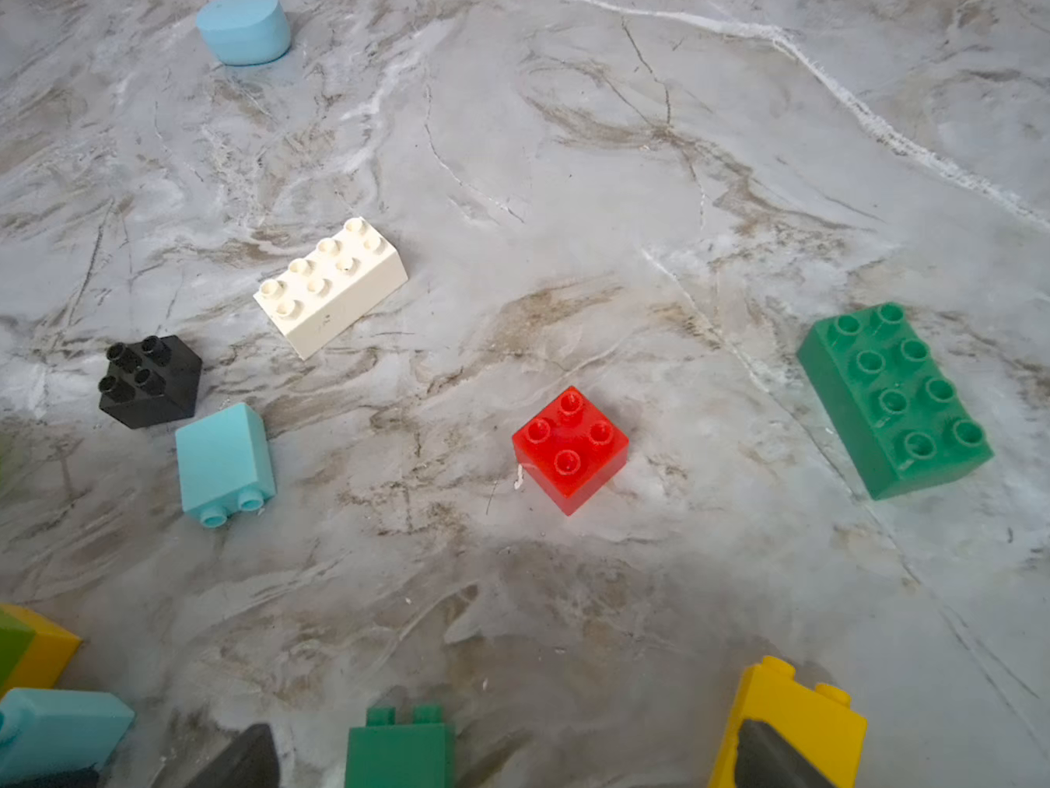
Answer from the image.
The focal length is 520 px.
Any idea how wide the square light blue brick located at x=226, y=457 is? 3.6 cm
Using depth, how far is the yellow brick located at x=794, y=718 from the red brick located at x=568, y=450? 10.3 cm
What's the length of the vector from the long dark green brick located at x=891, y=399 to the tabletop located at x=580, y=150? 19.5 cm
